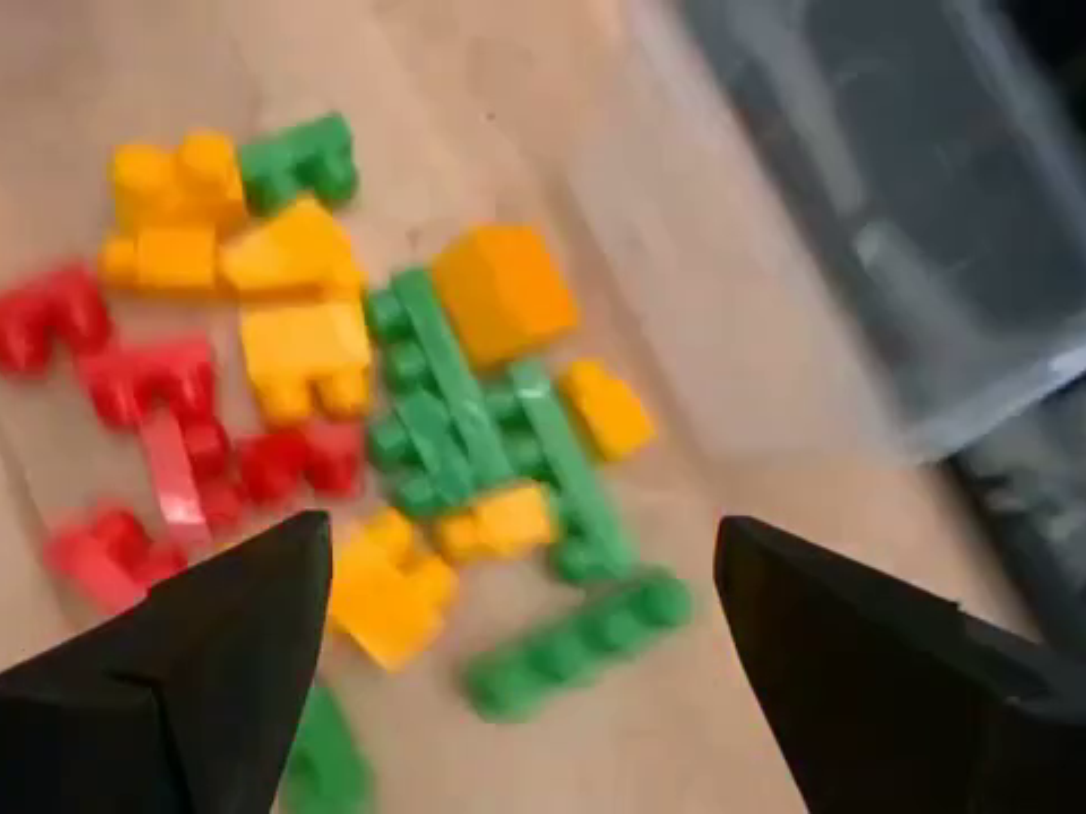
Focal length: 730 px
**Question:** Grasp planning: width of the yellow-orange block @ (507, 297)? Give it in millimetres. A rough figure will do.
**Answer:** 65

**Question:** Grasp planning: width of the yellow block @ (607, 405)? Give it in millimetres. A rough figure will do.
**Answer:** 33

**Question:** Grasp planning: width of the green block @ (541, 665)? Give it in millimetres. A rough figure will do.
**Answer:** 31

